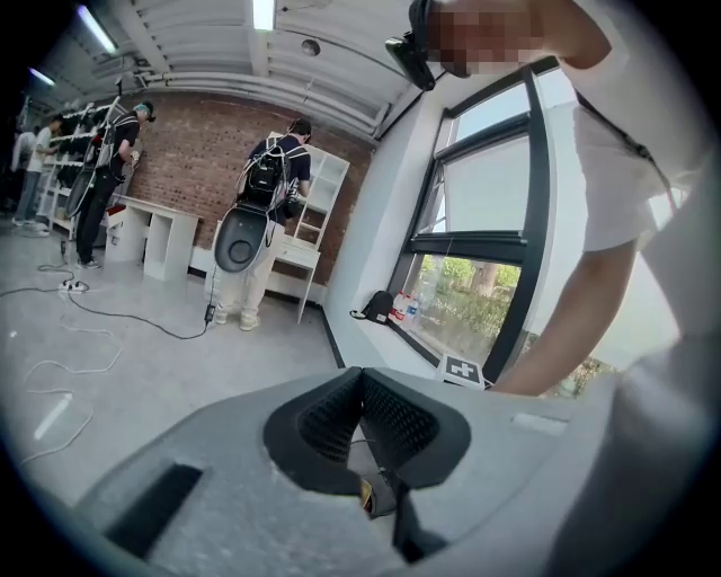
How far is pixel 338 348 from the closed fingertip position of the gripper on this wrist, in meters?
1.25

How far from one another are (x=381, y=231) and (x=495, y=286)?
822mm

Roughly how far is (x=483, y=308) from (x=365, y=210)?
140.7cm

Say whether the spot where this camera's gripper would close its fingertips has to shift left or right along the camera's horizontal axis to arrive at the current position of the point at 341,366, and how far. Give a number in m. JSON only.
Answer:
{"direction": "left", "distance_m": 0.121}

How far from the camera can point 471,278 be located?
0.87m

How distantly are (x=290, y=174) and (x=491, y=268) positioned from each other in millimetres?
1419

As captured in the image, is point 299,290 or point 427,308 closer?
point 427,308

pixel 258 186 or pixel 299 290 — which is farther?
pixel 299 290

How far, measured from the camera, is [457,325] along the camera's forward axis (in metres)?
0.86

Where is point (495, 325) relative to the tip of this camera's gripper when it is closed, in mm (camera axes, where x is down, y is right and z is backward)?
(137, 650, -570)

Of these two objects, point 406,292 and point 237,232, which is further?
point 406,292

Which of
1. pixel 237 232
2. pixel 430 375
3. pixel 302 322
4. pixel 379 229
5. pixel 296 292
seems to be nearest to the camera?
pixel 430 375

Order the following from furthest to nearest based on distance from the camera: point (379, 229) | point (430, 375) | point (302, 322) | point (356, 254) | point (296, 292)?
point (296, 292)
point (302, 322)
point (356, 254)
point (379, 229)
point (430, 375)

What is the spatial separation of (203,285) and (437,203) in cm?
255.8

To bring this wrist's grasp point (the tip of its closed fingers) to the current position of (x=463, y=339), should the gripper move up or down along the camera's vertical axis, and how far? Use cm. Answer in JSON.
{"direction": "down", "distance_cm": 23.7}

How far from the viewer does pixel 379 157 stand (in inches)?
73.51

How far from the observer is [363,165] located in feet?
7.04

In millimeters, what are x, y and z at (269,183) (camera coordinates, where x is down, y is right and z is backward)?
(-680, -585, -953)

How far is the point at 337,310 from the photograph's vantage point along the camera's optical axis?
5.142ft

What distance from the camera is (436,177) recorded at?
122.5 cm

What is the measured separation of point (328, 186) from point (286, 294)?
1.47 metres

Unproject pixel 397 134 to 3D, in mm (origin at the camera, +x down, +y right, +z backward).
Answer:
(-1663, 427, -1483)

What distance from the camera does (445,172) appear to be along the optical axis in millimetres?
1212

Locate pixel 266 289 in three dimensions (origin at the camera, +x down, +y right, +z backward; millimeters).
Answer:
(44, -1185, -2044)

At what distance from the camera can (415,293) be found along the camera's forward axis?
4.040ft

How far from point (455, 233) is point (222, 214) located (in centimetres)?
249.0

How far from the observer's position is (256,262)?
1.14 meters
